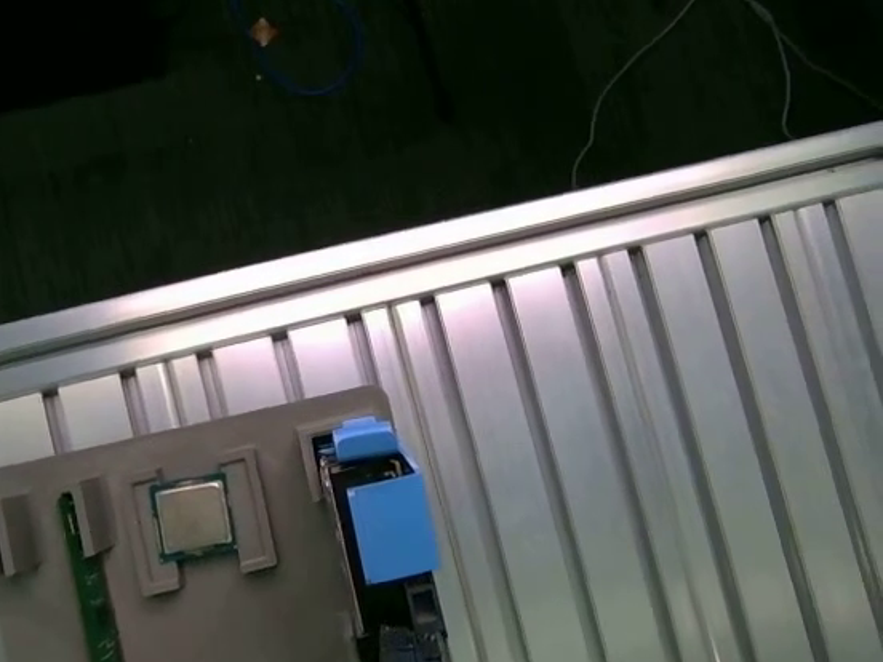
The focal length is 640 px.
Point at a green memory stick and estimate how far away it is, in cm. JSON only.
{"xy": [90, 634], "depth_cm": 28.0}
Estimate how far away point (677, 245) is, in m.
0.345
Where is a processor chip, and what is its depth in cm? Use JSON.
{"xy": [192, 518], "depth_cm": 29.6}
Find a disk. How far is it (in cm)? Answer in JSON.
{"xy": [387, 528], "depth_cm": 16.7}
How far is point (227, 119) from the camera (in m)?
1.142
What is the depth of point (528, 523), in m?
0.328
